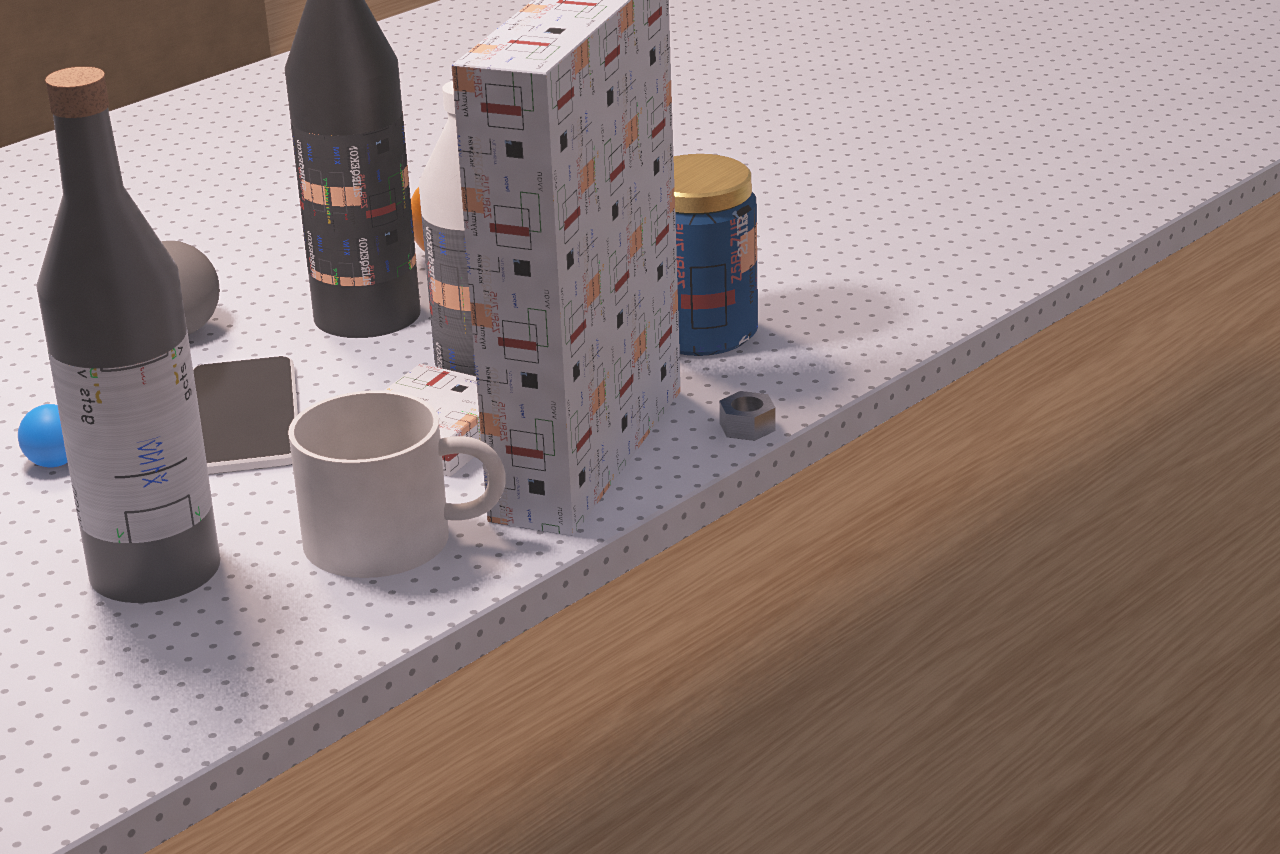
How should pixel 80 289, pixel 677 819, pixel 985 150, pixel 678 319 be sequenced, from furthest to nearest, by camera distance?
pixel 677 819, pixel 985 150, pixel 678 319, pixel 80 289

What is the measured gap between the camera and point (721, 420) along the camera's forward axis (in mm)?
1450

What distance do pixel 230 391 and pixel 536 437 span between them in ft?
0.924

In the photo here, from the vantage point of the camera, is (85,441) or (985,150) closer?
(85,441)

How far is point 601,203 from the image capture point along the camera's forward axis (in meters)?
1.309

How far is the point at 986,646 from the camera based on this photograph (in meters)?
2.636

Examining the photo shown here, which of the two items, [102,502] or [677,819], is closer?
[102,502]

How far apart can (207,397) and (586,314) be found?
1.040ft

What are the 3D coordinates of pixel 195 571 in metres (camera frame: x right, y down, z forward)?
(-0.254, 0.083, 1.302)

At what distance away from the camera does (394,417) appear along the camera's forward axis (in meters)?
1.353

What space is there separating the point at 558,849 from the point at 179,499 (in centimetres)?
115.0

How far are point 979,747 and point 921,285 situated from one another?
96.8 cm

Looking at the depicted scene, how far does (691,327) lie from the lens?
1526mm

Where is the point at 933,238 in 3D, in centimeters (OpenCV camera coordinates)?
(21.8, -14.0, 169.8)

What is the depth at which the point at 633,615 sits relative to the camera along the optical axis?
2719 mm

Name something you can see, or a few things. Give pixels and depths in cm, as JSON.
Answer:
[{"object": "phone", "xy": [246, 413], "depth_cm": 147.5}, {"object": "bottle", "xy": [122, 368], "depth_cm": 122.5}]

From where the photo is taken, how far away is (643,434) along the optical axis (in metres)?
1.438

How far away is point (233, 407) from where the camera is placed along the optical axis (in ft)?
4.866
